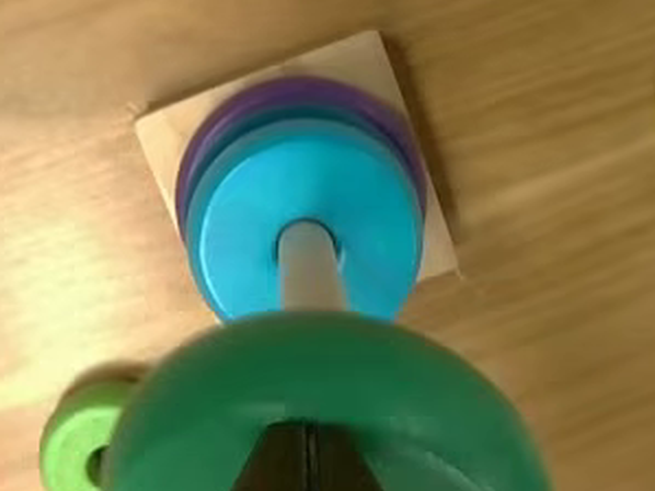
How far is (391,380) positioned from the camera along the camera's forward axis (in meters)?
0.104

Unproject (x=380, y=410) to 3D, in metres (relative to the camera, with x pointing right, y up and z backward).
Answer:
(0.006, -0.019, -0.101)

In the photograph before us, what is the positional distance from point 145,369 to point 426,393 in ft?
0.739

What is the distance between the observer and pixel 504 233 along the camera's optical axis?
12.17 inches

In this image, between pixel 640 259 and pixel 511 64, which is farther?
pixel 640 259

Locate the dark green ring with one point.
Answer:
(461,413)

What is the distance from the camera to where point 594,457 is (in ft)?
1.101

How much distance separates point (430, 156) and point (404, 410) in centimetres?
20.6

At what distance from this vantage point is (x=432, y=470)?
10.2cm

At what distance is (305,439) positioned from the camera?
0.314 feet

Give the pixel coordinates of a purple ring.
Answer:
(318, 95)

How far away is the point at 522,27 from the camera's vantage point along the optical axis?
289 mm

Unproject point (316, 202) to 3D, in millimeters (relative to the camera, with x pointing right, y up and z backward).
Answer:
(-3, 11, -220)

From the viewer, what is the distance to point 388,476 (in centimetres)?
10.3

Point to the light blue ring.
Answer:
[257,224]

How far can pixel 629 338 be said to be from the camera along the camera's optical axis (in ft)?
1.061

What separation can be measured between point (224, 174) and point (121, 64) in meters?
0.089

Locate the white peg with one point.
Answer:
[307,270]

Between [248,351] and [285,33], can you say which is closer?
[248,351]

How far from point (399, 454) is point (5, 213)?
0.758ft

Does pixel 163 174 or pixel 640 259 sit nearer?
pixel 163 174
